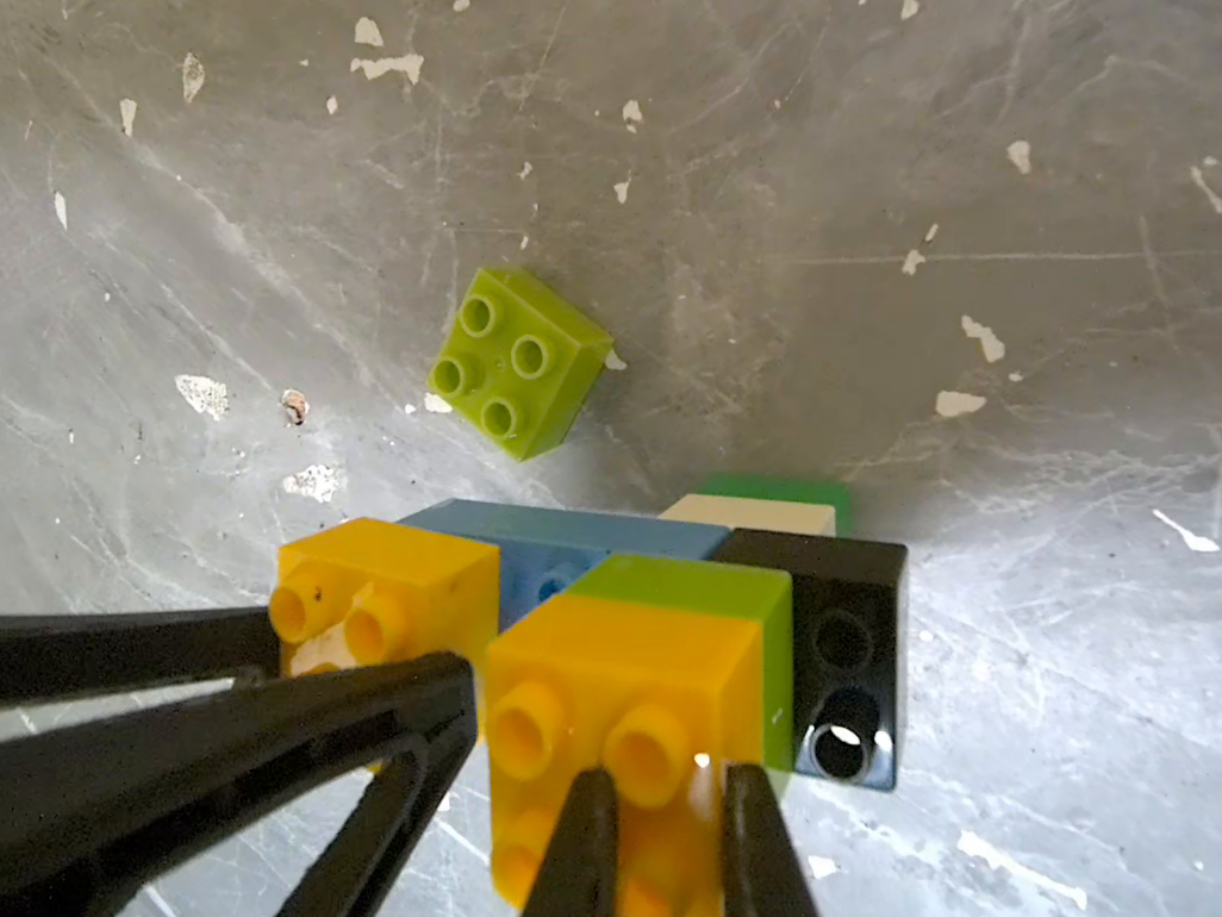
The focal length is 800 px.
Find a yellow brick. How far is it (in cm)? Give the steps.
Pixel: (380, 591)
Endpoints: (271, 600), (497, 588)
Apparent size = sqrt((497 - 271)^2 + (600 - 588)^2) = 226 px
True size: about 3.8 cm
Depth = focal length * true size / apparent size = 800 * 3.8 / 226 = 13.5 cm
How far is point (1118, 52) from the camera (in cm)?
14.6
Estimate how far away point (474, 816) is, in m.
0.208
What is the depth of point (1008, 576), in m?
0.161
